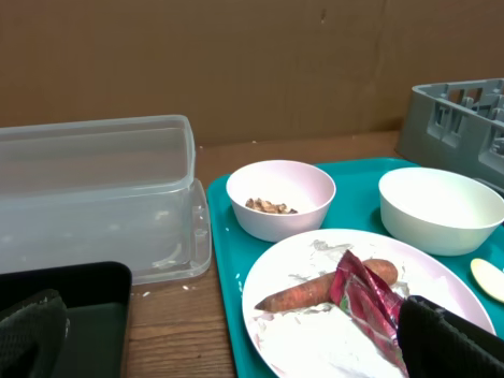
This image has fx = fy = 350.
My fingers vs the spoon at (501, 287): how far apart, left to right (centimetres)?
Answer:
23.1 centimetres right.
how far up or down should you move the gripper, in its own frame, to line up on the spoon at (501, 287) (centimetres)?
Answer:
13.6 centimetres down.
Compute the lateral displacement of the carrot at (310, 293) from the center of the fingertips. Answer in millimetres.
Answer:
64 millimetres right.
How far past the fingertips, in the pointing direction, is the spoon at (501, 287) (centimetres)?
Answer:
About 15.8 centimetres.
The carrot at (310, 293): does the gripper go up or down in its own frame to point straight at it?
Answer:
Down.
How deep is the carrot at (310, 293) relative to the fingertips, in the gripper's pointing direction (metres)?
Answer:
About 0.150 metres.
